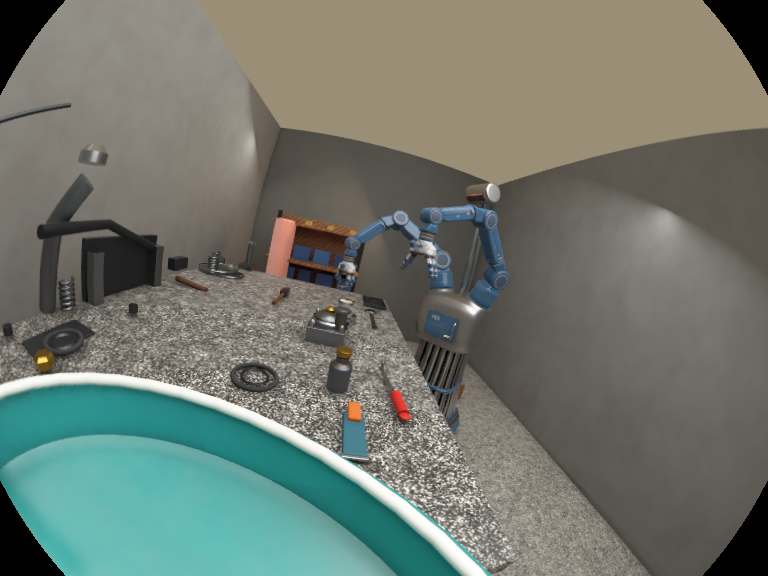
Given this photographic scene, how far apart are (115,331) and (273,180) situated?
289.8 centimetres

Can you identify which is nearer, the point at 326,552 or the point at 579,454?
the point at 326,552

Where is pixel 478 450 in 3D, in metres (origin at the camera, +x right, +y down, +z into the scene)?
(0.650, 1.117, 1.455)

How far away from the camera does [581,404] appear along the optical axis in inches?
51.43

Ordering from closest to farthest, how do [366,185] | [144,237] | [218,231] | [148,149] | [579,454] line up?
[144,237]
[148,149]
[579,454]
[218,231]
[366,185]

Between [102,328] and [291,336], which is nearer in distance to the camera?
[102,328]

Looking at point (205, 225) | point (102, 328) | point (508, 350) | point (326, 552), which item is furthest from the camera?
point (508, 350)

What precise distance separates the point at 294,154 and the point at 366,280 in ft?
6.122

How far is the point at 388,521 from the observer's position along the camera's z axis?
0.593ft

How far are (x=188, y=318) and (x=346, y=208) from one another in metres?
2.577

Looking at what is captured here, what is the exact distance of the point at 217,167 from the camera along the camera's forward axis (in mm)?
1711

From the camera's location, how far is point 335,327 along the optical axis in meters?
0.853

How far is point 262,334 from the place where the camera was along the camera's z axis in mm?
778

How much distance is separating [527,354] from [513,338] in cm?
28.5

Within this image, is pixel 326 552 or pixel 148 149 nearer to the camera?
pixel 326 552

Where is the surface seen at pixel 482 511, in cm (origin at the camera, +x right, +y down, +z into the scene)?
(16.3, 36.9, 29.2)

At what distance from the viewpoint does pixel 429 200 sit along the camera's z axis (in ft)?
10.246

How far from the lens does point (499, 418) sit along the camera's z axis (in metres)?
1.899

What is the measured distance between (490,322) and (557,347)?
43.61 inches

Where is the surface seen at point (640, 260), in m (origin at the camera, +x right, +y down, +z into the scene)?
(1.635, -0.175, 1.064)

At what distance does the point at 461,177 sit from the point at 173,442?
3583 millimetres

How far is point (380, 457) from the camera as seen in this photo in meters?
0.403

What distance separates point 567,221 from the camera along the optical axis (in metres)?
1.819
